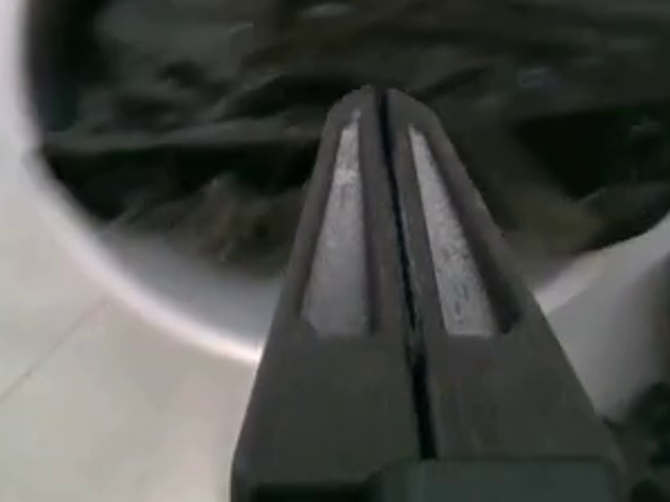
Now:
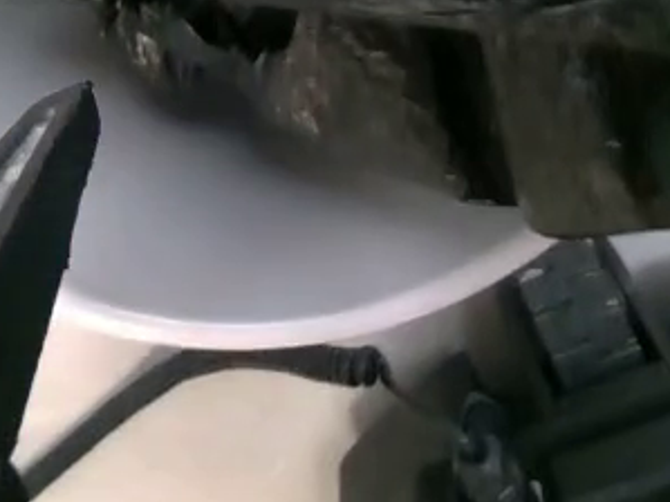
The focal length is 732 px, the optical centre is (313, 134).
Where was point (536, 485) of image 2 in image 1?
out of view
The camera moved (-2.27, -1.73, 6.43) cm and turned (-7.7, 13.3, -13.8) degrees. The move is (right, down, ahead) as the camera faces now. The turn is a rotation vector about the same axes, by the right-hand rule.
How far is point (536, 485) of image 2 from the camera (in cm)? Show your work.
Match in image 1: out of view, so can't triangulate
Estimated depth: about 38.1 cm
